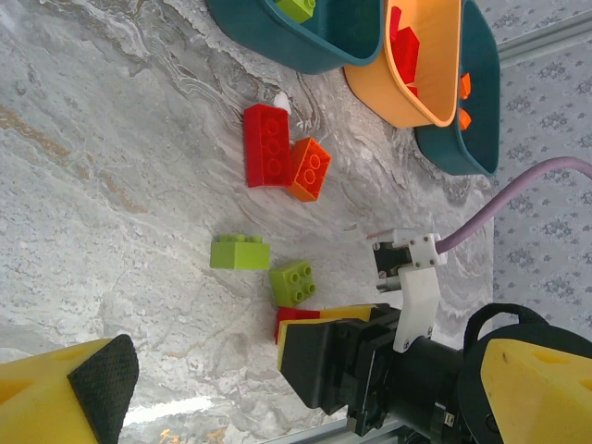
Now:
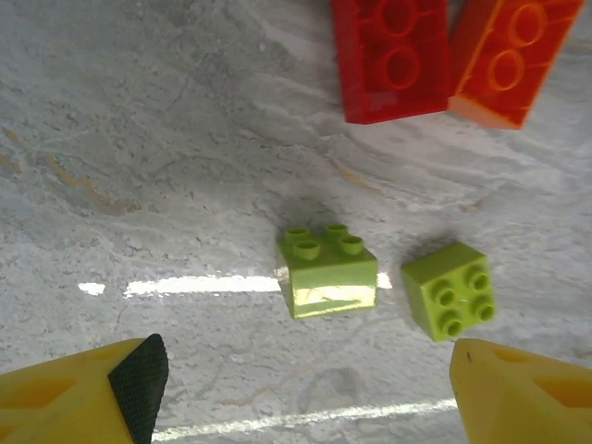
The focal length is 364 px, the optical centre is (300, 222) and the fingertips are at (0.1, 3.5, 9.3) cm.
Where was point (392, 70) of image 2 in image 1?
[272, 167]
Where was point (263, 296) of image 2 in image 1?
[201, 276]
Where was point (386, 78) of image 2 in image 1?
[269, 169]
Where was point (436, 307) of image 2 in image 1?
[290, 284]
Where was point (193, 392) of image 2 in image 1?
[151, 344]
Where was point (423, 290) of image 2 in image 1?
[283, 275]
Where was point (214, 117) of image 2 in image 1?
[190, 173]
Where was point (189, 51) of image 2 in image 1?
[184, 141]
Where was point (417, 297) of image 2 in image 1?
[280, 282]
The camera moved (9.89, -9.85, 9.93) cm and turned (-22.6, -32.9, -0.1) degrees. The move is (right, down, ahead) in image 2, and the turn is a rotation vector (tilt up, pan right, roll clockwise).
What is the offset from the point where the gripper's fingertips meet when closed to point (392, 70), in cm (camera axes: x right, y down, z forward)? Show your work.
Same point in image 1: (272, 167)
Lens distortion: small
Without the rotation = (272, 167) rotated by (22.6, 32.9, 0.1) degrees = (517, -25)
Disparity in x = 517 - 392 = 125 px
Pixels from centre = 517 - 300 = 217 px
Depth = (focal length * move right - pixels from centre * move ahead) / disparity = (364 * 9.89 - 217 * 9.93) / 125 = (3599.96 - 2154.81) / 125 = 1445.15 / 125 = 11.6 cm
Right of the camera = (x - centre x) * depth / focal length = (392 - 300) * 11.6 / 364 = 2.9 cm
Down from the camera = (y - centre y) * depth / focal length = (70 - 222) * 11.6 / 364 = -4.8 cm
From the fingertips = (right, down, depth) - fingertips = (2.9, -4.8, 11.6) - (0.1, 3.5, 9.3) = (2.8, -8.3, 2.3) cm
If I closed now, would that point be between the fingertips? no
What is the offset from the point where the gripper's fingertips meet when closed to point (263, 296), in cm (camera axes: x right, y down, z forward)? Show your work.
Same point in image 1: (201, 276)
Lens distortion: small
Without the rotation = (201, 276) rotated by (22.6, 32.9, 0.1) degrees = (419, 126)
Disparity in y = 126 - 296 = -170 px
Pixels from centre = 126 - 222 = -96 px
Depth = (focal length * move down - pixels from centre * move ahead) / disparity = (364 * (-9.85) - (-96) * 9.93) / (-170) = (-3585.4 - (-953.28)) / (-170) = -2632.12 / (-170) = 15.5 cm
Right of the camera = (x - centre x) * depth / focal length = (263 - 300) * 15.5 / 364 = -1.6 cm
Down from the camera = (y - centre y) * depth / focal length = (296 - 222) * 15.5 / 364 = 3.2 cm
From the fingertips = (right, down, depth) - fingertips = (-1.6, 3.2, 15.5) - (0.1, 3.5, 9.3) = (-1.7, -0.3, 6.2) cm
If I closed now, would that point be between the fingertips? no
